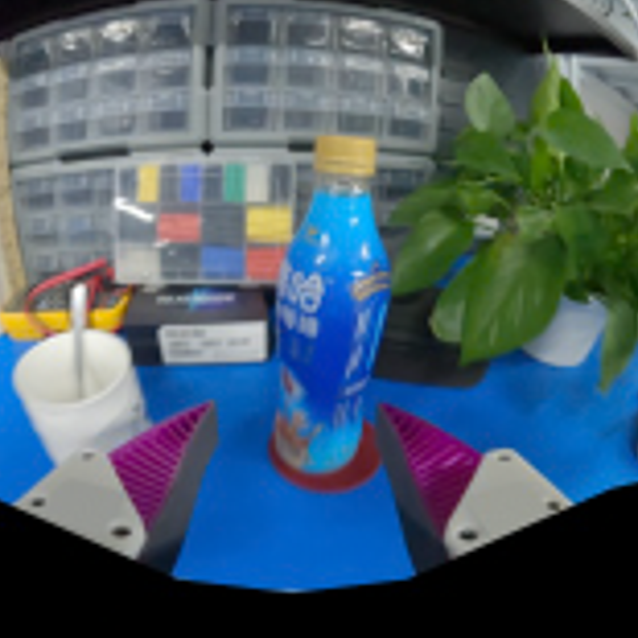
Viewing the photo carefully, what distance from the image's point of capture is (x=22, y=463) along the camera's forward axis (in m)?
0.192

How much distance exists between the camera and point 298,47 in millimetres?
310

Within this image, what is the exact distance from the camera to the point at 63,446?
0.536ft

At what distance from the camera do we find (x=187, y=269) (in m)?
0.352

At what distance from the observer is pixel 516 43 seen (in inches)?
17.59

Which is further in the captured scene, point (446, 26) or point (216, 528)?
point (446, 26)

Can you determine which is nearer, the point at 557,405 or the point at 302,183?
the point at 557,405

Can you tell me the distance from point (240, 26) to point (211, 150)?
0.489ft

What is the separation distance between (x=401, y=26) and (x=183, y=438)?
455 mm

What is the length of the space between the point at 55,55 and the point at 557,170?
0.566 meters

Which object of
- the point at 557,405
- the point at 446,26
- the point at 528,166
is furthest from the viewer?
the point at 446,26

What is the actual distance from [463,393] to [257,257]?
0.250 m

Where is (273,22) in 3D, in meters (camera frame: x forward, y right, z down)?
(0.288, -0.044, -0.316)

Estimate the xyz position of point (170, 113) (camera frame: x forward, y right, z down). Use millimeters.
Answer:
(321, -161, -220)

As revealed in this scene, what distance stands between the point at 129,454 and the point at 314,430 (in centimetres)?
13.4

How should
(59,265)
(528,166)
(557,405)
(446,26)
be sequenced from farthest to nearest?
(446,26) → (59,265) → (557,405) → (528,166)

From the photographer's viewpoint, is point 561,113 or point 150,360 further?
point 150,360

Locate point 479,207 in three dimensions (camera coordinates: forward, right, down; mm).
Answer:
(289, 146, -94)

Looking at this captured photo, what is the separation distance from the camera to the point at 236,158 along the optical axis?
335 mm

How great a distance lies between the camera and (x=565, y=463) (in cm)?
24.2

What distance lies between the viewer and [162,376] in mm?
319

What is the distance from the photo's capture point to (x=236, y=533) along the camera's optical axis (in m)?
0.198

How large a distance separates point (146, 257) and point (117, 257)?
34mm
